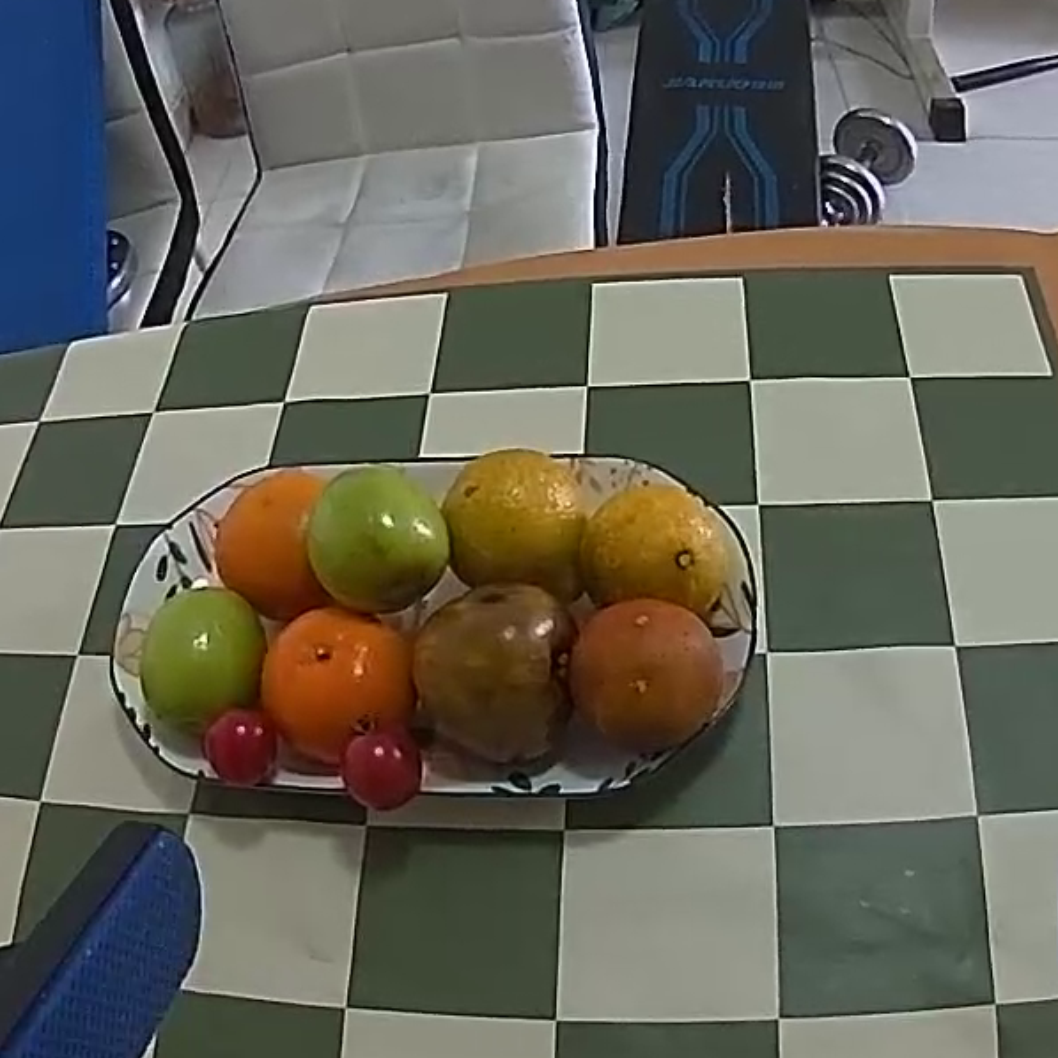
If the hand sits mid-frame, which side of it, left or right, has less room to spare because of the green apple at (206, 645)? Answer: left
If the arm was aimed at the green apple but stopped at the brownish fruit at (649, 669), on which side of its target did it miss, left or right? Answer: right
